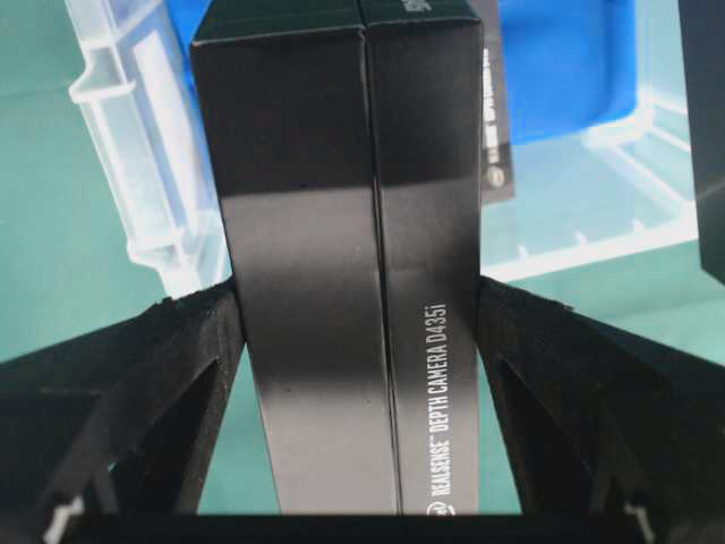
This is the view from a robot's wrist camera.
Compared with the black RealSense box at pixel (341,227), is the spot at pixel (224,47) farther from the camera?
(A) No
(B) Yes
A
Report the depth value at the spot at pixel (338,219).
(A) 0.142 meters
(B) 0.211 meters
A
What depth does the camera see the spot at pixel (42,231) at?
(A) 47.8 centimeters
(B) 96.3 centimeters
A
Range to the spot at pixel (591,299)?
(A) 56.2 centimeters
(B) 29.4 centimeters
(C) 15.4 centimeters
A
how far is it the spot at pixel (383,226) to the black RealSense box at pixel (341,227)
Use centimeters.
0.8 centimeters
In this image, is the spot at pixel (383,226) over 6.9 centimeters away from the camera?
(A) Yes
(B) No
A
